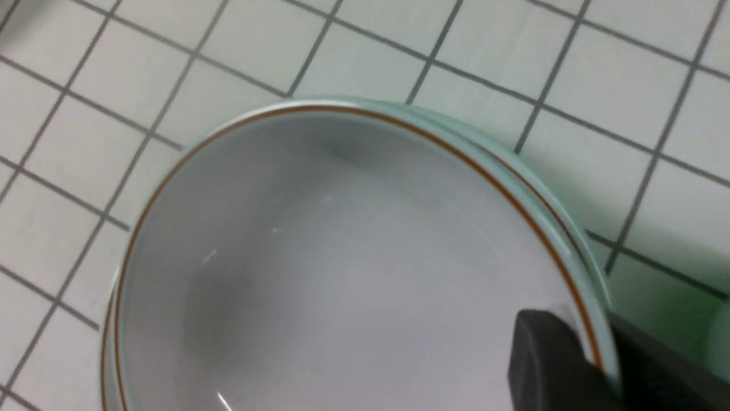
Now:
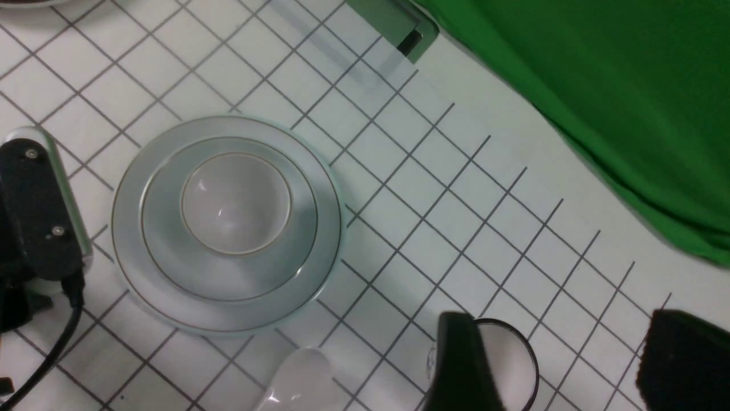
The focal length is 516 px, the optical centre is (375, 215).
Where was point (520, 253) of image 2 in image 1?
out of view
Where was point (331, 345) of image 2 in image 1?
out of view
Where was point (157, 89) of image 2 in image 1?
[146, 114]
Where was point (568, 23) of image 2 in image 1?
out of view
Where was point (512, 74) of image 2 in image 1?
out of view
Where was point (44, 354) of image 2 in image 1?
out of view
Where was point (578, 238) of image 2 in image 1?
out of view
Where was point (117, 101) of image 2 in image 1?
[84, 160]
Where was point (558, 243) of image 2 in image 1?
out of view
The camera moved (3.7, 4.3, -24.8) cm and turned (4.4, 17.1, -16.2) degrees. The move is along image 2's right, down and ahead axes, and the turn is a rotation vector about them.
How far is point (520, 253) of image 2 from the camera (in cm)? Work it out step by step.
In image 1: out of view, so can't triangulate
Depth by eye ≈ 48.8 cm
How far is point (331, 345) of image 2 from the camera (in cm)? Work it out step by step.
In image 1: out of view, so can't triangulate
Depth by eye ≈ 42.9 cm
